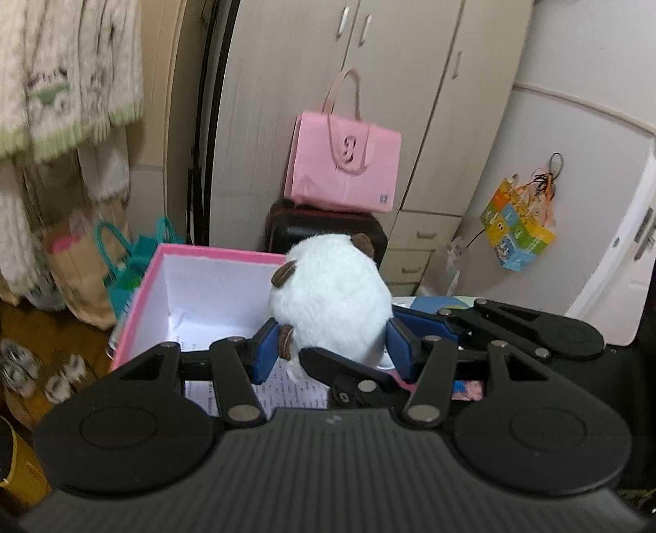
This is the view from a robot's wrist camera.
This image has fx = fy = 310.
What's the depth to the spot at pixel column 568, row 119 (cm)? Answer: 75.0 centimeters
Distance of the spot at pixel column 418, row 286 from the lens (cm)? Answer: 149.4 centimeters
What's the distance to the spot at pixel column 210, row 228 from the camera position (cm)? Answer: 100.1 centimeters
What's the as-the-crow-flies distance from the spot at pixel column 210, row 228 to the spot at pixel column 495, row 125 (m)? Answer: 1.188 meters
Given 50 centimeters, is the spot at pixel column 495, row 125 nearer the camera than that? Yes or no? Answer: No
